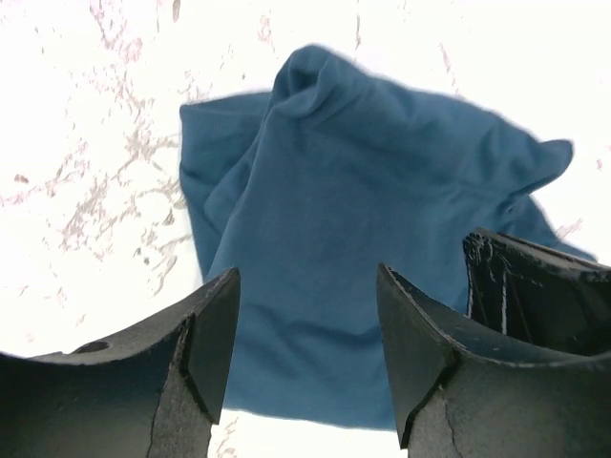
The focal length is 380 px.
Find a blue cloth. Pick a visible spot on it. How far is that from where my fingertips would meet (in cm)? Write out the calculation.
Where the fingertips would meet: pixel (306, 277), depth ≈ 14.9 cm
Blue cloth: pixel (334, 174), depth ≈ 22.4 cm
Forward = object depth − fingertip depth = 22.4 − 14.9 = 7.5 cm
Right of the fingertips ≈ 1.6 cm
Down from the fingertips ≈ -5.2 cm
Straight-line distance = √(forward² + right² + down²) = √(7.5² + 1.6² + (-5.2)²) = 9.3 cm
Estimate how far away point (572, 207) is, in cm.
32.9
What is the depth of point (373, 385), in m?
0.26
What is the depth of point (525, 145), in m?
0.23
